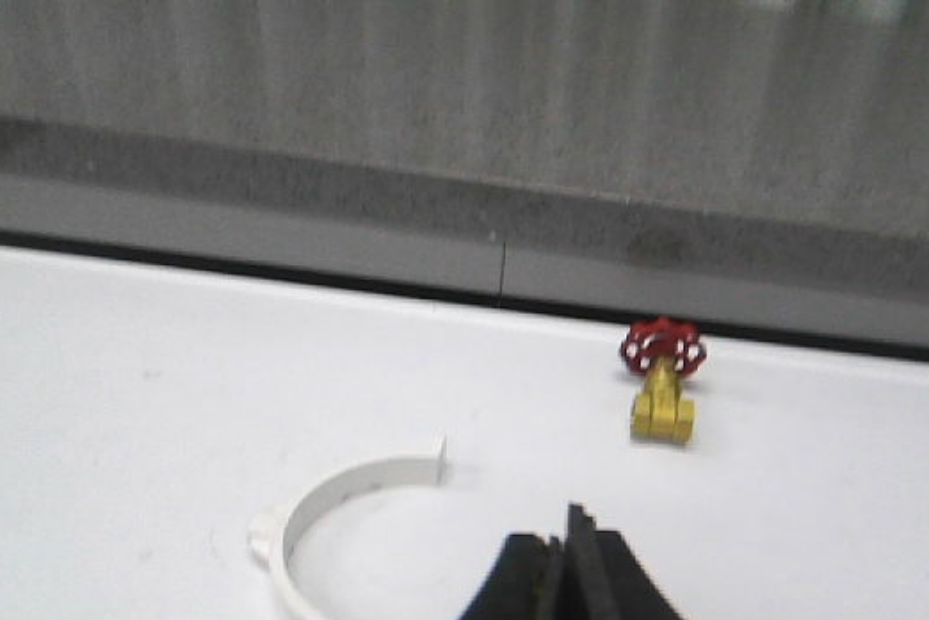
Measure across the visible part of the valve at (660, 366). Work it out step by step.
Physical size ≈ 7.3 cm
Opposite edges: (651, 437), (667, 317)
Apparent size = √((667 - 651)² + (437 - 317)²) = 121 px
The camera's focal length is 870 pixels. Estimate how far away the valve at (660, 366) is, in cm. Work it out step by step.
Distance = focal length · physical size / apparent size = 870 · 7.3 / 121 = 52.5 cm
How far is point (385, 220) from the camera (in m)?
0.57
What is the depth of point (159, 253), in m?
0.60
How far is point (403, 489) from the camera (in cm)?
45.1
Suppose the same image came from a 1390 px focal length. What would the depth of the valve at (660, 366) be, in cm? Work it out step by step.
Distance = focal length · physical size / apparent size = 1390 · 7.3 / 121 = 83.9 cm
